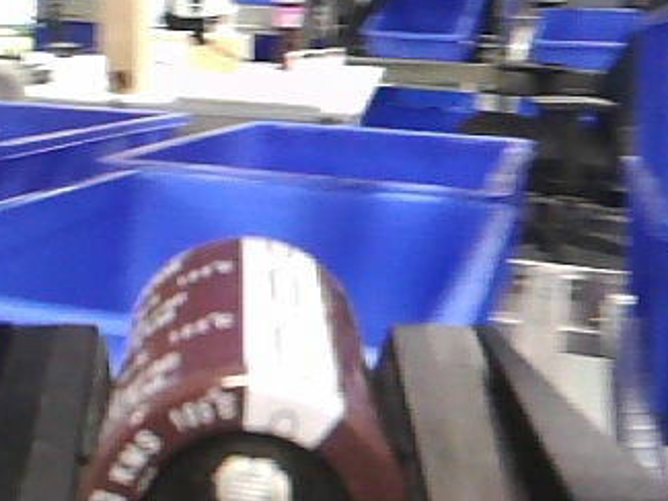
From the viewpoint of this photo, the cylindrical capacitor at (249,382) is 99 mm away.
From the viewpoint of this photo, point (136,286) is 839 mm away.
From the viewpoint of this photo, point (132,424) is 98 mm away.
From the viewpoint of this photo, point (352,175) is 1233 mm away.
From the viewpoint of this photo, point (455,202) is 789 mm away.
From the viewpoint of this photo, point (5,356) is 113 mm away.
